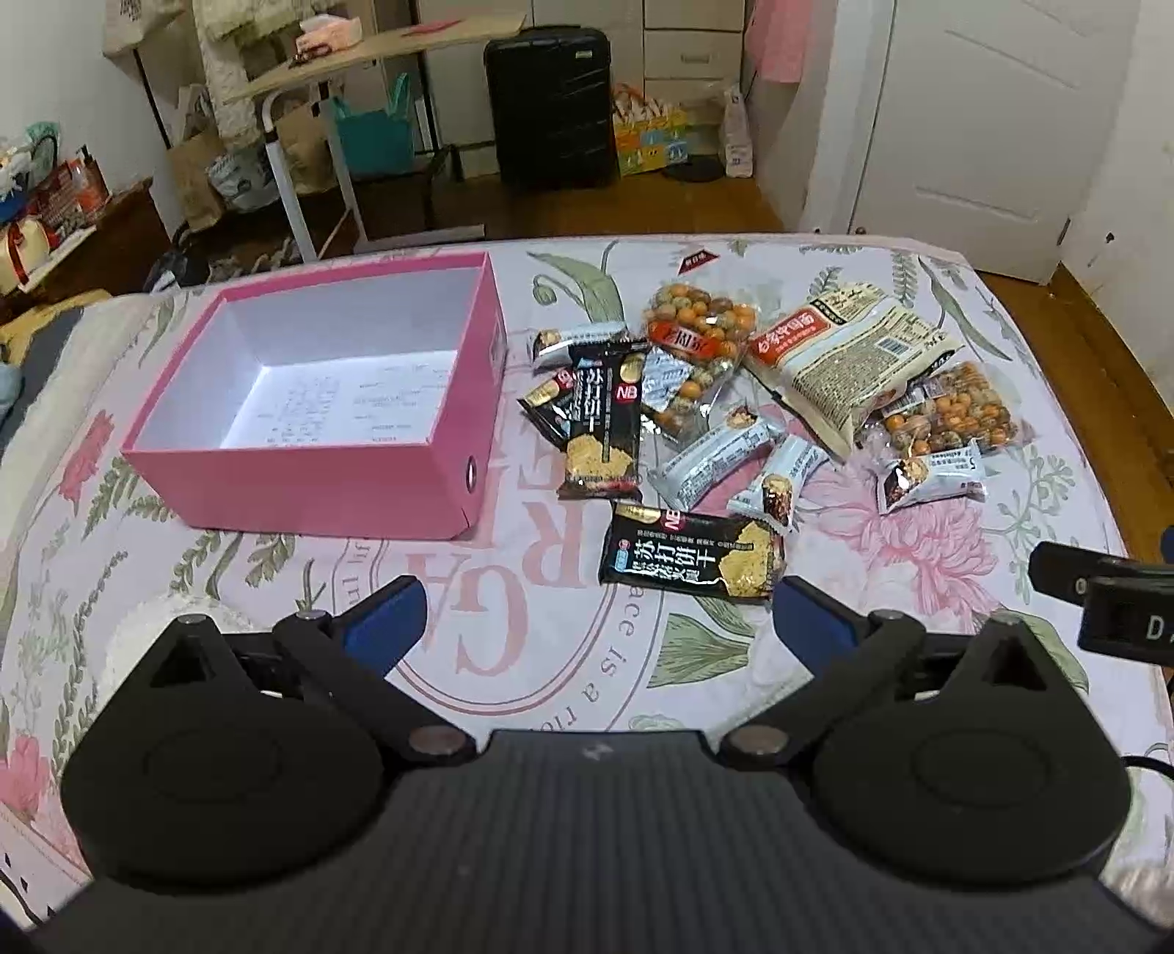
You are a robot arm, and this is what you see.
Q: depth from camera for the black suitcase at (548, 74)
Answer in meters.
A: 1.285
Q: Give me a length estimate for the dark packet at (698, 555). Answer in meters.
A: 0.118
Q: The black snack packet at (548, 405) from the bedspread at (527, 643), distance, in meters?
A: 0.187
